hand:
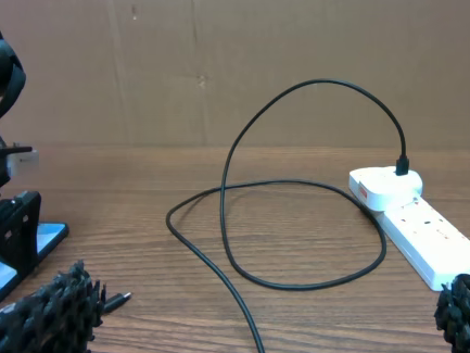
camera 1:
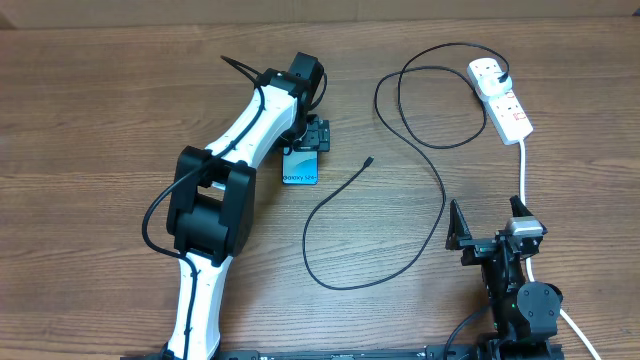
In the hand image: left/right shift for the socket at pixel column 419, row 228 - right by 14 centimetres
